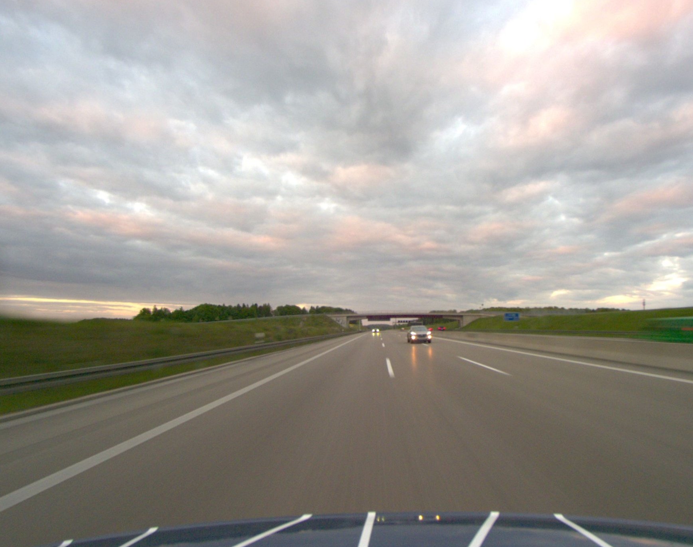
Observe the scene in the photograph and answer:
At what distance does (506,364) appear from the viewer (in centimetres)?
1422

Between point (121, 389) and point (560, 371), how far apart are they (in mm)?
13591

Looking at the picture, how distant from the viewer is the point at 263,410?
24.2ft

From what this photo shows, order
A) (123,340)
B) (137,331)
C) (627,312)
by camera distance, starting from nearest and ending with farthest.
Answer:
(123,340) < (137,331) < (627,312)

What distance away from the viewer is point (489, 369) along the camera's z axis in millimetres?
12741

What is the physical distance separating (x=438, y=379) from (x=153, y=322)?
14.7 m

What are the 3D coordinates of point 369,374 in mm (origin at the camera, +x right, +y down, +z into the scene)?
(844, 3508, 12210)

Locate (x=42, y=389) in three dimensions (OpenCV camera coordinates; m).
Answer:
(-6.16, 2.39, 7.61)

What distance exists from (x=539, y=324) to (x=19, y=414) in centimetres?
7801

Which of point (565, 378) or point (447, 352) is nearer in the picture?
point (565, 378)

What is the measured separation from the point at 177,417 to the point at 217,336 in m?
17.7

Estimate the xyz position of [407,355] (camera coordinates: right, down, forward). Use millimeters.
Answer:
(3562, 4687, 20116)

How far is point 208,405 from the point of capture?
824 cm

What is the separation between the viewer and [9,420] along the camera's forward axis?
7164 millimetres

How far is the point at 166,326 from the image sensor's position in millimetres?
20125

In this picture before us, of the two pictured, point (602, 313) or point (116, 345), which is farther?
point (602, 313)

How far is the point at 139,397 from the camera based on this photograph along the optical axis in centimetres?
961

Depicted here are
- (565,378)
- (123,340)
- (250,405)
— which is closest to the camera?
(250,405)

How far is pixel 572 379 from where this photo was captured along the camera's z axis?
31.9ft

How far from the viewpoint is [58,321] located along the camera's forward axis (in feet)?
47.0

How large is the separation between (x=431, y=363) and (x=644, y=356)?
7691 mm

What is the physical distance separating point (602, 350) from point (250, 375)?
1375 centimetres

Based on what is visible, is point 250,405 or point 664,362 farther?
point 664,362
